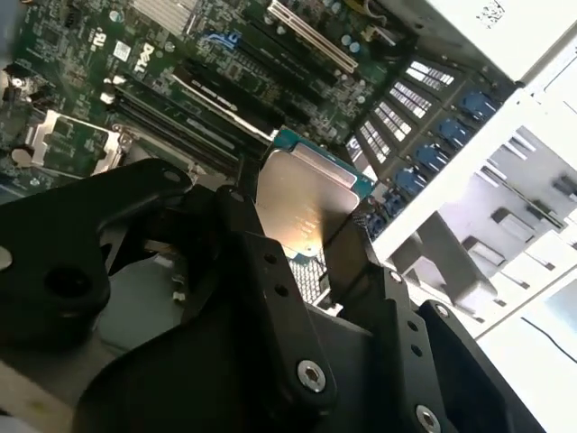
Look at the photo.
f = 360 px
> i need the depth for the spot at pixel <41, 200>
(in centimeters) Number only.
7.4
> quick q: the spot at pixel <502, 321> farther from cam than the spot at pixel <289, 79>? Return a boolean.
true
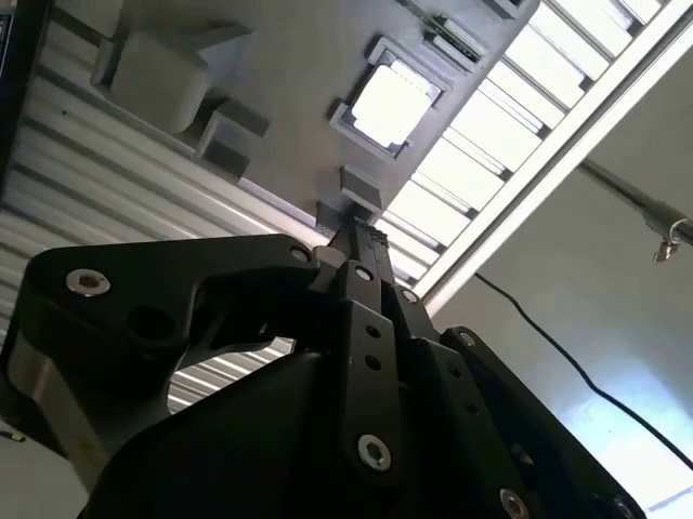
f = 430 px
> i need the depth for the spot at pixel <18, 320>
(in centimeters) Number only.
7.0
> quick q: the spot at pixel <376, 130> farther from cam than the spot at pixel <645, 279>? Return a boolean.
false
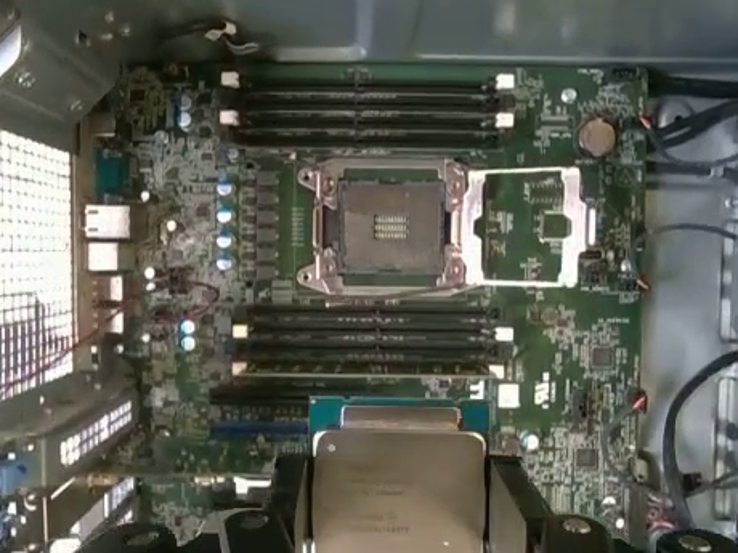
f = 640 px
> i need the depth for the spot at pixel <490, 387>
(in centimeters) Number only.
36.3
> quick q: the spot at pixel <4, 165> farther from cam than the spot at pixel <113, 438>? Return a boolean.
false
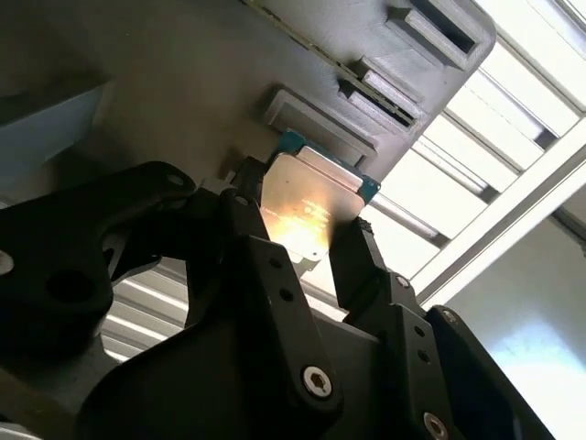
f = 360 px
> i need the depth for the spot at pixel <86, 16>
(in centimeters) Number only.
15.7
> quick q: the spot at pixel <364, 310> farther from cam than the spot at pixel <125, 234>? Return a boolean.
true
